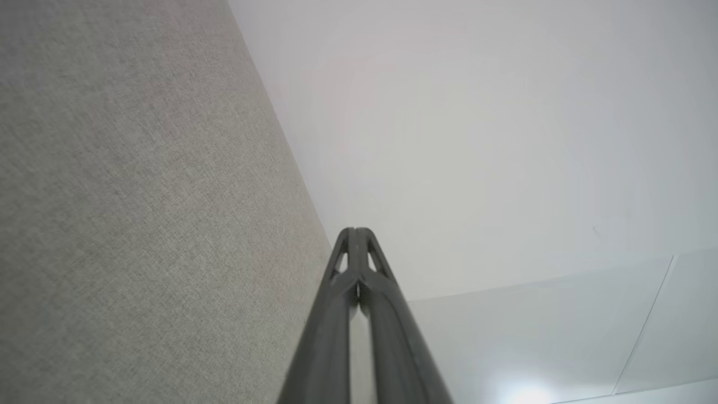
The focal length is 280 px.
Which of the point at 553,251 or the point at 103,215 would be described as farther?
the point at 553,251

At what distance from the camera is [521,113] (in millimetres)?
503

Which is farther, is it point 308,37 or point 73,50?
point 308,37

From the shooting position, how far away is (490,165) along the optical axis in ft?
1.853

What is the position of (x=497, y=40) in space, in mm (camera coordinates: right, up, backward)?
(230, 248, -447)

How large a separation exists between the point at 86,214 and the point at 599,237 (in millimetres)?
850

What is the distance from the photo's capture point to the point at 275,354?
0.831 ft

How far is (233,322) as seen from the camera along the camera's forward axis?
0.211 metres

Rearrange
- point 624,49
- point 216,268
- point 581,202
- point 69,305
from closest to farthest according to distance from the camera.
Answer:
point 69,305, point 216,268, point 624,49, point 581,202

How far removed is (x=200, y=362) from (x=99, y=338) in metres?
0.068

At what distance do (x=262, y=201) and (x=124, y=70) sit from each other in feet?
0.506

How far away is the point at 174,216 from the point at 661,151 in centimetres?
77.6

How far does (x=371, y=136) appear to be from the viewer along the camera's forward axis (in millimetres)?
565

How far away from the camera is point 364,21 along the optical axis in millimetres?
472

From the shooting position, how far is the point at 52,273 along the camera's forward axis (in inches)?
4.56

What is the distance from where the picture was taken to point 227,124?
26.1cm

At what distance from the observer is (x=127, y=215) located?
15.2 cm

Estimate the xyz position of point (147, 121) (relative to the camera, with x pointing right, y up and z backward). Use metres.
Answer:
(-0.136, 0.046, -0.176)

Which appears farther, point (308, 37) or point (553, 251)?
point (553, 251)

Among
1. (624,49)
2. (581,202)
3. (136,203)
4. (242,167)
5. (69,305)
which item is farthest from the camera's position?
(581,202)

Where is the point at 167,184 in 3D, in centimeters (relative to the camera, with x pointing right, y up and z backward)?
(-12.6, 0.5, -18.1)

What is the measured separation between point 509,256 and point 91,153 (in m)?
0.765

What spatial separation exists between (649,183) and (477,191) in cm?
34.0
